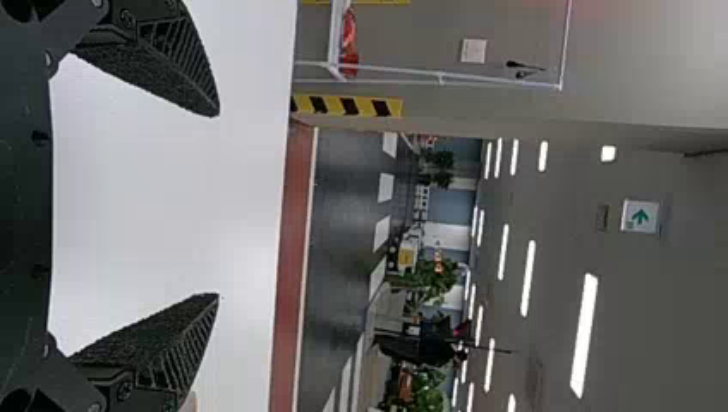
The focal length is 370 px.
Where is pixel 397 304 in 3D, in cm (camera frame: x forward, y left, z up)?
(936.4, -83.7, -252.6)

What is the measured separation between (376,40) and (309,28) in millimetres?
402

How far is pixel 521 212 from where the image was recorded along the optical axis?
7.265 meters

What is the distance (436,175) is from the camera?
12.943 meters

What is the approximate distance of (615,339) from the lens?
320.6 centimetres

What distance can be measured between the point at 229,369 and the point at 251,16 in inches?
19.18

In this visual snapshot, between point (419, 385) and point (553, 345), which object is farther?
point (419, 385)

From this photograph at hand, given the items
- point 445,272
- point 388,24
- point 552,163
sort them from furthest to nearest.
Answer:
point 445,272 > point 552,163 > point 388,24

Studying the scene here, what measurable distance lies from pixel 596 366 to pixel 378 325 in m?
4.018

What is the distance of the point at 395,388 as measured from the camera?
10.567 m

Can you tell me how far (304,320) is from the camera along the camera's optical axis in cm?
336.1

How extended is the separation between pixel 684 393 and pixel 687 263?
817mm

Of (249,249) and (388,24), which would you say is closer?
(249,249)

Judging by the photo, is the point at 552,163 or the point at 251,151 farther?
the point at 552,163

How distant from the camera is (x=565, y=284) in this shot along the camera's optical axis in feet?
14.895

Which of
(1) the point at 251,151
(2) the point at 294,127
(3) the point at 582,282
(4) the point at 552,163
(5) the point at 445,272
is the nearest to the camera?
(1) the point at 251,151

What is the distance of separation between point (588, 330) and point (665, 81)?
9.073 feet

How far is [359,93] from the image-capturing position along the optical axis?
2127 mm

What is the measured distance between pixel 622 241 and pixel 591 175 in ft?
3.611

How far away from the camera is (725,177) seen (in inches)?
85.13

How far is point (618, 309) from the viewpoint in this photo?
3.197 meters

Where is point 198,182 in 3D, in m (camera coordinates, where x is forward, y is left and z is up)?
(0.430, 0.192, 0.025)

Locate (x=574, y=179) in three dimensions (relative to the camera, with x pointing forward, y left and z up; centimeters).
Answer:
(462.5, -262.8, 31.4)
